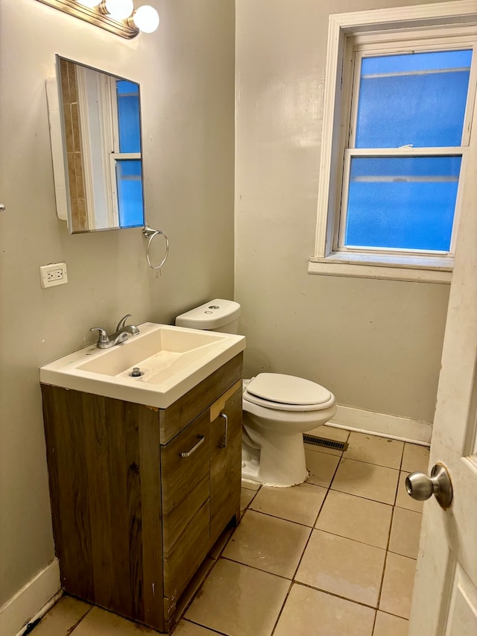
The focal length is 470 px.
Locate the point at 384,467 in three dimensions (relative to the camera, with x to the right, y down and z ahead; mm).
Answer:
(757, 775, 2447)

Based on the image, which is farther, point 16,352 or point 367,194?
point 367,194

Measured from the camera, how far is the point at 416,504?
2166mm

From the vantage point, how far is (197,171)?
2318mm

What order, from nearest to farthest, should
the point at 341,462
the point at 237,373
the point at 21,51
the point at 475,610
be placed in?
1. the point at 475,610
2. the point at 21,51
3. the point at 237,373
4. the point at 341,462

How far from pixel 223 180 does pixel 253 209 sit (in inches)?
10.1

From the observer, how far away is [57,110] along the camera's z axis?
1403 mm

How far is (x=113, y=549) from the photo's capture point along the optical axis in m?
1.52

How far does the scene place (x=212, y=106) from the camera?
7.90ft

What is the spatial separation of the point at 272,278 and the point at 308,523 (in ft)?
4.46

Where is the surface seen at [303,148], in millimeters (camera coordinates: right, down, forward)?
(355, -921, 2562)

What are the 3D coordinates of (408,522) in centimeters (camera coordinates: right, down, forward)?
(73, 89, 204)

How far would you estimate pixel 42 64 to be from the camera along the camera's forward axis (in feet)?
4.53

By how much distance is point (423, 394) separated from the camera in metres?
2.62

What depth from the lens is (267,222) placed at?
273 cm

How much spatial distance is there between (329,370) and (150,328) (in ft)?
4.17

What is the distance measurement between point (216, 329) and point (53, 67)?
1.25 m

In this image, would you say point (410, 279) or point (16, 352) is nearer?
point (16, 352)

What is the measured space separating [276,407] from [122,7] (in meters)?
1.64

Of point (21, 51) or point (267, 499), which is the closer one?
point (21, 51)

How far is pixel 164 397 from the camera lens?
1337mm

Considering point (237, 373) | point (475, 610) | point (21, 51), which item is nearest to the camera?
point (475, 610)

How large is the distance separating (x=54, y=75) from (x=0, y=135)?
29 centimetres
